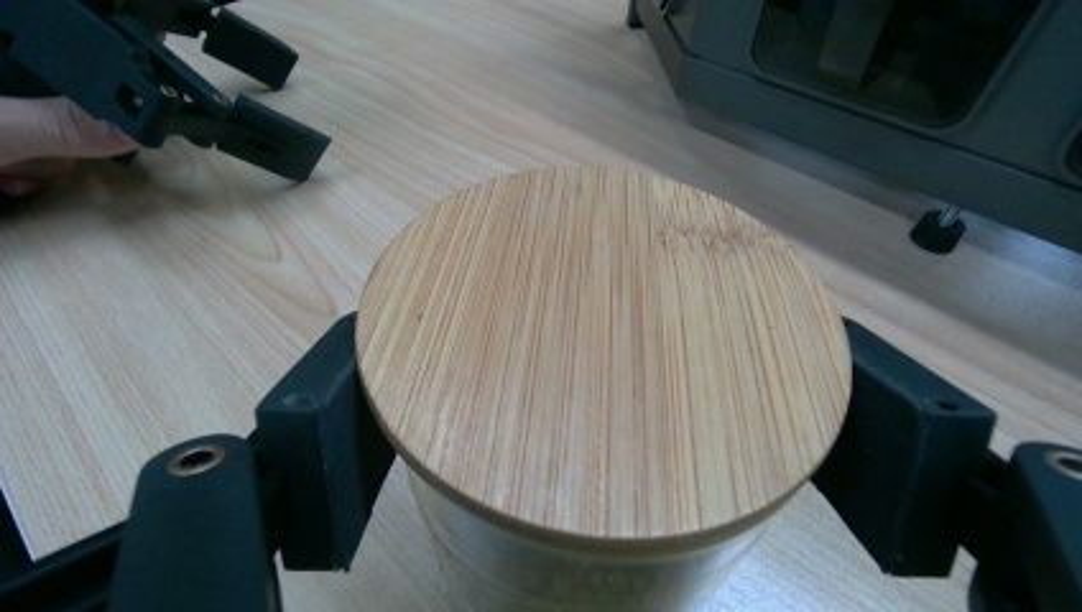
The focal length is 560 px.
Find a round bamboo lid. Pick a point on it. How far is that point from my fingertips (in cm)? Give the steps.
Where the fingertips would meet: at (583, 337), depth ≈ 11.2 cm
Round bamboo lid: at (603, 348), depth ≈ 6.1 cm
Forward = object depth − fingertip depth = 6.1 − 11.2 = -5.1 cm
Right of the fingertips ≈ -0.2 cm
Down from the fingertips ≈ -0.2 cm
Distance = √(forward² + right² + down²) = √((-5.1)² + (-0.2)² + (-0.2)²) = 5.1 cm
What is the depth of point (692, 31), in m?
0.239
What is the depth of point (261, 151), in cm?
22.4
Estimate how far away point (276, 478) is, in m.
0.065
